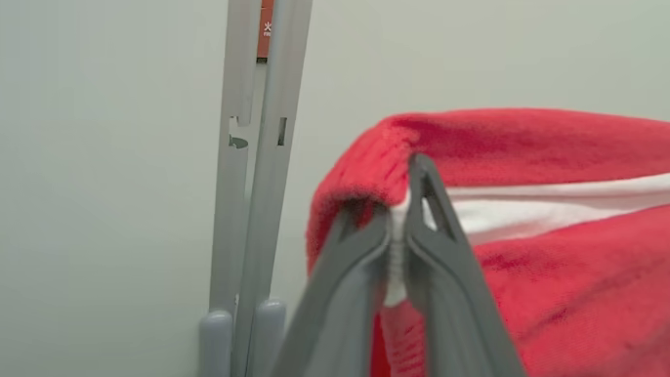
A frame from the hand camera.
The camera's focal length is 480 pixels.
Input: the camera and the red sign at 269,4 more than 740 millimetres apart?
(A) Yes
(B) No
Output: B
Input: So how far away from us is the surface at 466,172 in this picture?
(A) 130 millimetres
(B) 267 millimetres
(C) 91 millimetres
(D) 187 millimetres
Output: A
Input: The surface at 210,12 further away than the surface at 322,288?
(A) Yes
(B) No
Output: A
